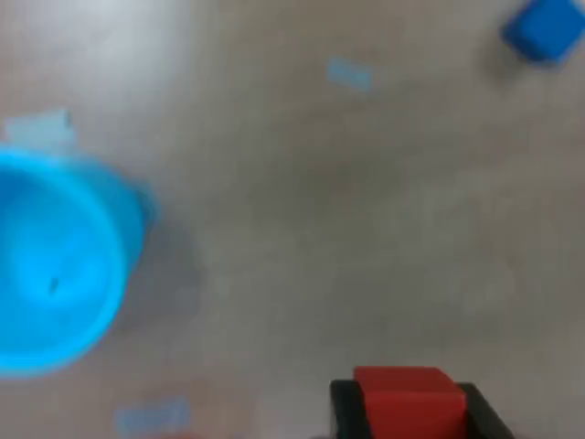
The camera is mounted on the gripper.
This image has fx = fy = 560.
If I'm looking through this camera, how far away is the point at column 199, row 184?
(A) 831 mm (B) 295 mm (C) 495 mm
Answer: B
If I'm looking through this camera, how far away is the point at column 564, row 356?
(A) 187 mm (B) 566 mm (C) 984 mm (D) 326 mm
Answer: D
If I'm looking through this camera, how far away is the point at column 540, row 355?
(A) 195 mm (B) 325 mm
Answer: B
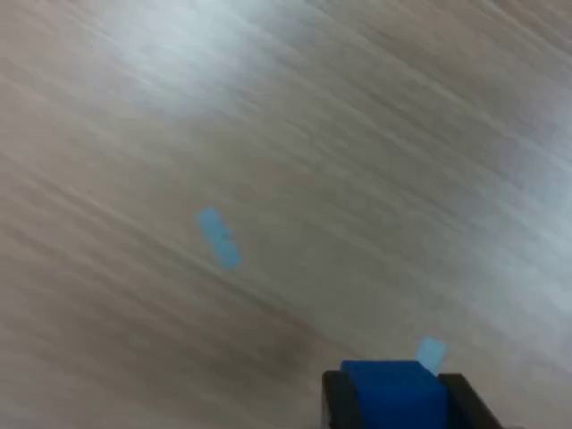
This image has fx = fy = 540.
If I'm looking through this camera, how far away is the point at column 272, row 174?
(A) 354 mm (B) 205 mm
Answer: B
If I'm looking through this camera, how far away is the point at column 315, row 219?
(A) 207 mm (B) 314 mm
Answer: A
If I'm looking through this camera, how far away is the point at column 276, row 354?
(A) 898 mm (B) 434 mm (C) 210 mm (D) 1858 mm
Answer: C
